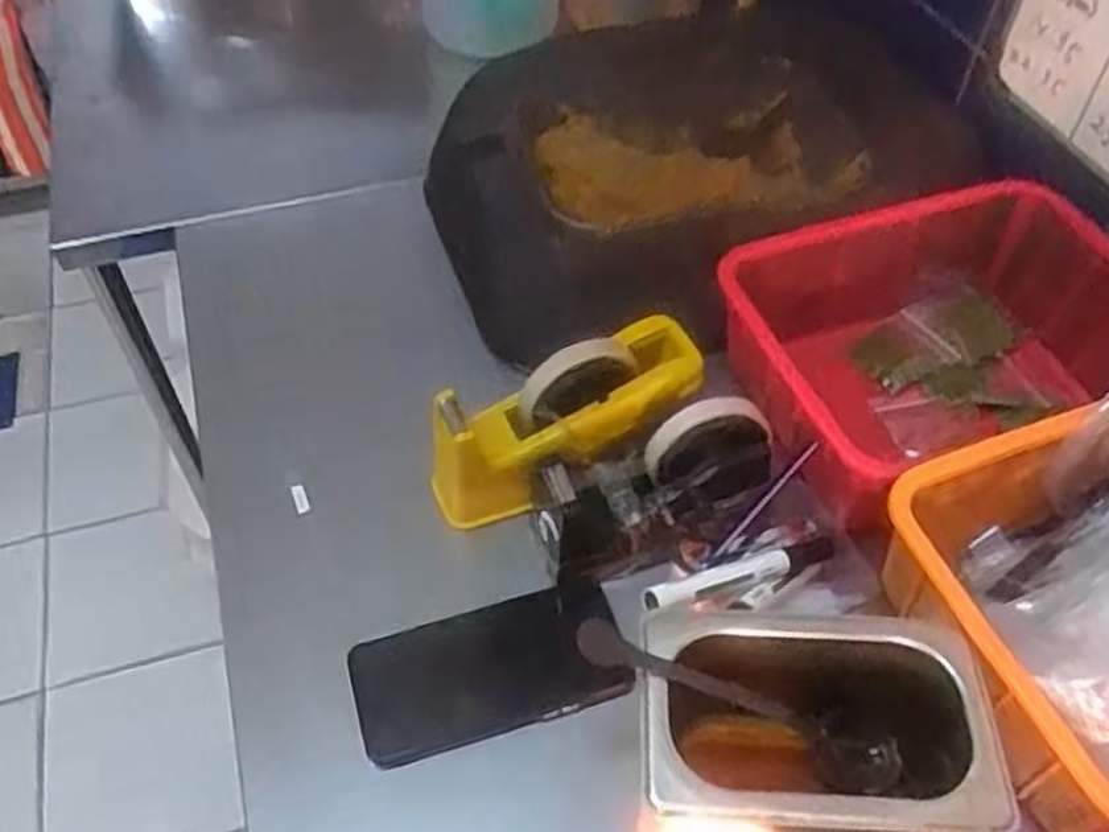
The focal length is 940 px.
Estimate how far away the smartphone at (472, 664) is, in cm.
58.3
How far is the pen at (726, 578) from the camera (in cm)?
56.9
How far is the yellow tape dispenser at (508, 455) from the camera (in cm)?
64.1
